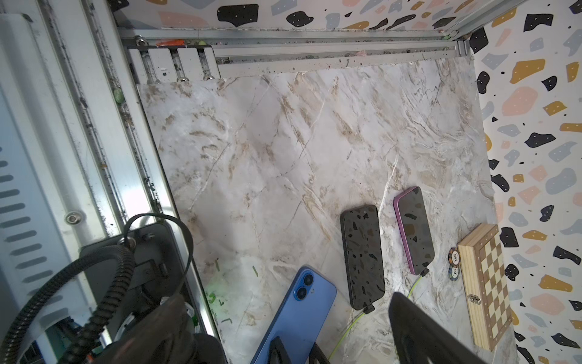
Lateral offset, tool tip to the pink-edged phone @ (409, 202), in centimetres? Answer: Right 21.7 centimetres.
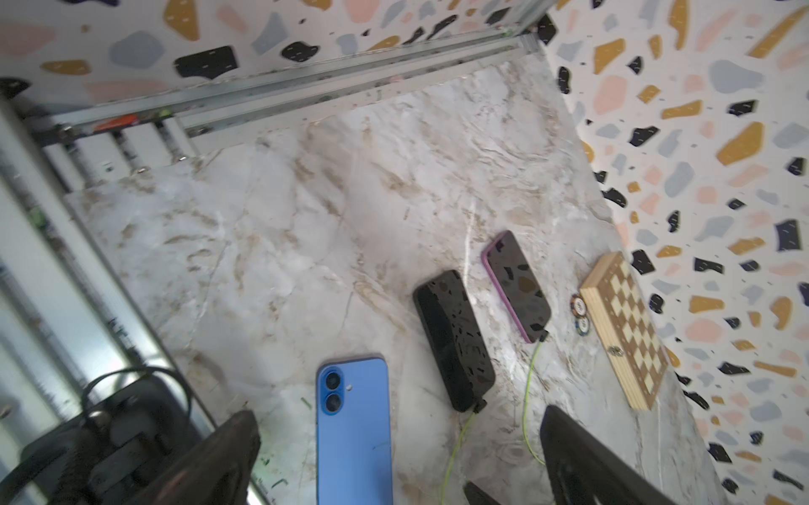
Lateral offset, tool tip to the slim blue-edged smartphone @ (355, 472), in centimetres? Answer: Left 4.0 centimetres.
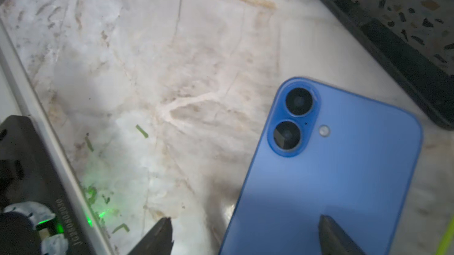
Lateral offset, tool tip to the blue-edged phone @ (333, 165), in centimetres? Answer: Right 4.2 centimetres.
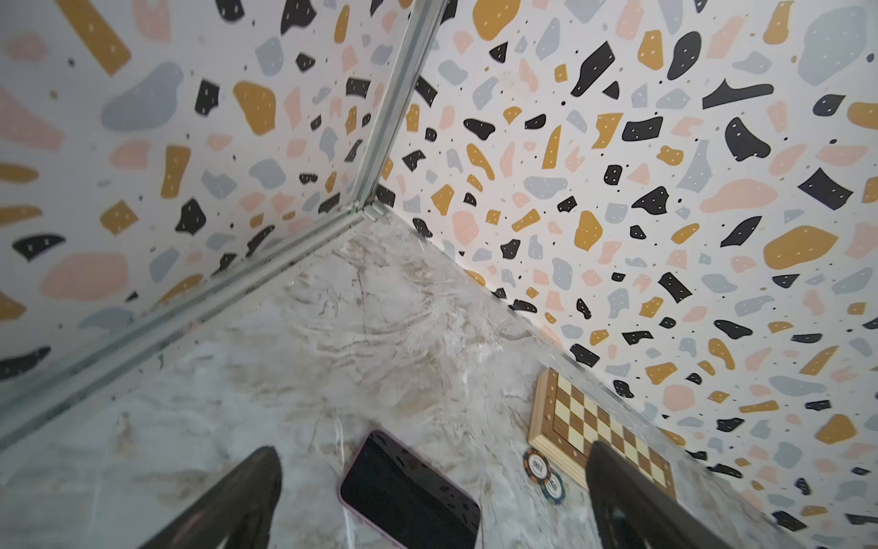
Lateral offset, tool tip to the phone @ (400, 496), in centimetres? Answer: Left 3.2 centimetres.
